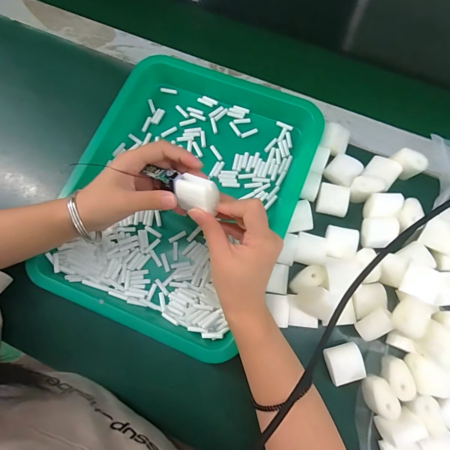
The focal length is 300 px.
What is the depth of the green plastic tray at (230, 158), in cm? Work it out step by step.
Edges: (234, 77), (124, 326)
Physical size ≈ 32.7 cm
Size in pixels = sqrt((234 - 124)^2 + (326 - 77)^2) = 272 px
Distance = focal length * physical size / size in pixels = 300 * 32.7 / 272 = 36.1 cm
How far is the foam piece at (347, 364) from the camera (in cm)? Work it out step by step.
Edges: (339, 345), (351, 382)
Physical size ≈ 4.2 cm
Size in pixels = sqrt((351 - 339)^2 + (382 - 345)^2) = 39 px
Distance = focal length * physical size / size in pixels = 300 * 4.2 / 39 = 32.3 cm
